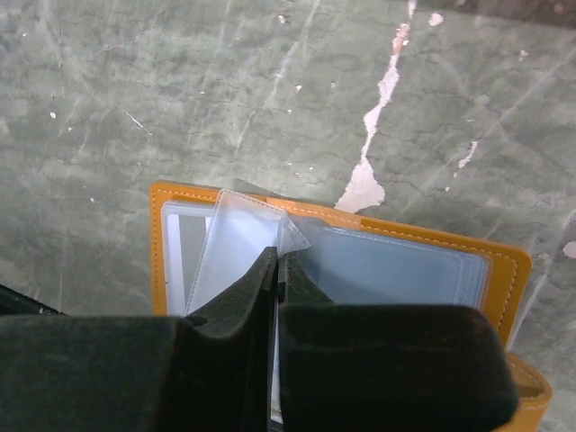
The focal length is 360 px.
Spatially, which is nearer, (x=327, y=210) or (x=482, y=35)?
(x=482, y=35)

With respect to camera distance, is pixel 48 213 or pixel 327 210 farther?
pixel 48 213

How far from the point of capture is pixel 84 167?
17.6cm

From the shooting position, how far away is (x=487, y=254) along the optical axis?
13.4 cm

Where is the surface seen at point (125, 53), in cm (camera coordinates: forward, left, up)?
(15.2, 7.3, 6.9)

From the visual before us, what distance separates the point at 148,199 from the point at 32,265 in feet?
0.328

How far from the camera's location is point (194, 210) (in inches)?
6.45

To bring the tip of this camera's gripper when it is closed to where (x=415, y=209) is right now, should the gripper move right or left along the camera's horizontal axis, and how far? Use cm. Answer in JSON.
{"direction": "right", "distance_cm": 5.0}

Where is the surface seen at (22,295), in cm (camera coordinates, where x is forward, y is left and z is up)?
(21.9, 17.1, -5.1)

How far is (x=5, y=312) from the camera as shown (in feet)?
0.729

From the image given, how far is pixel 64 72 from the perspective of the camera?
0.535ft

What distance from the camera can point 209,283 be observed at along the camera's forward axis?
6.82 inches

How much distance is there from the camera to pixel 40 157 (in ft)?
0.597

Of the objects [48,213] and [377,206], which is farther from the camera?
[48,213]

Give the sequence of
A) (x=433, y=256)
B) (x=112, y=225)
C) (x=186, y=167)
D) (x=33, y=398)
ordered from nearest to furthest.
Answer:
(x=33, y=398), (x=433, y=256), (x=186, y=167), (x=112, y=225)

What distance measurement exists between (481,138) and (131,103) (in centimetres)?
14.5

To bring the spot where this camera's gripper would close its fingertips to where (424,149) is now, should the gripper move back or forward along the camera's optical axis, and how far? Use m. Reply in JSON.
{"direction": "back", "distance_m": 0.018}

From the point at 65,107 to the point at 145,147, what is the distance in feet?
0.152

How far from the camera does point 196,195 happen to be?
0.162 metres

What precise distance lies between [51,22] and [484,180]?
0.195 metres

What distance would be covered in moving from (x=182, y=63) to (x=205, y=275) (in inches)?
3.80

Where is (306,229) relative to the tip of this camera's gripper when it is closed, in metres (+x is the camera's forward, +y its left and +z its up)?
(0.000, -0.008, 0.010)

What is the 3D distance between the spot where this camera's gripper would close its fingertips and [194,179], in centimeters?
5.4

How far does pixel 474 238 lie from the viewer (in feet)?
0.445

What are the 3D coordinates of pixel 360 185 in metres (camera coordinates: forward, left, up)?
(0.142, -0.026, 0.011)

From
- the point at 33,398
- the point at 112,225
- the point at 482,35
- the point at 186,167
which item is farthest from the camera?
the point at 112,225

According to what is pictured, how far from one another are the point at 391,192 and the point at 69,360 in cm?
12.4
